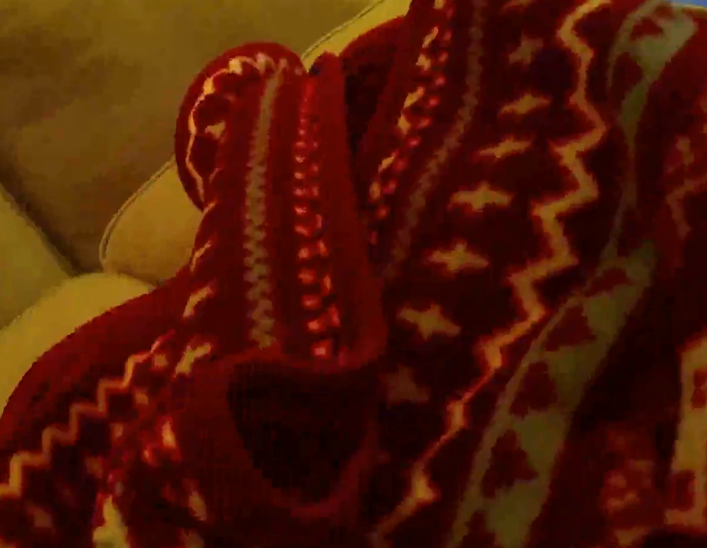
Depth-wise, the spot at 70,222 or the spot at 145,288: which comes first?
the spot at 145,288
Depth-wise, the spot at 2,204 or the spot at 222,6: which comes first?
the spot at 2,204
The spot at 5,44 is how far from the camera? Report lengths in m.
0.495 metres
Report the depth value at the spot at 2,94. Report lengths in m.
0.499 metres
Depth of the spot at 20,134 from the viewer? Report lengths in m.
0.508 metres
